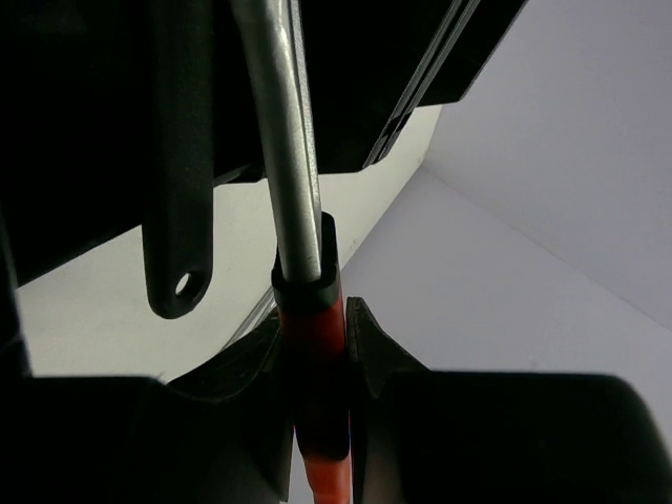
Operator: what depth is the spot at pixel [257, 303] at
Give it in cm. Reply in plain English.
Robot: The spot at pixel [257, 303] is at a depth of 45.1cm.
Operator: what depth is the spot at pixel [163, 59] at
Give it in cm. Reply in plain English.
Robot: The spot at pixel [163, 59] is at a depth of 8.8cm.
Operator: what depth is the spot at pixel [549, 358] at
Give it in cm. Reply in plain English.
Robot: The spot at pixel [549, 358] is at a depth of 86.1cm.
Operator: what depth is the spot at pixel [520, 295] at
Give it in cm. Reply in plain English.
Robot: The spot at pixel [520, 295] is at a depth of 88.6cm.
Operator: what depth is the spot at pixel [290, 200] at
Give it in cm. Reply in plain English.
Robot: The spot at pixel [290, 200] is at a depth of 7.8cm.
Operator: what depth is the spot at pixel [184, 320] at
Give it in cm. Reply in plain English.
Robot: The spot at pixel [184, 320] is at a depth of 30.2cm.
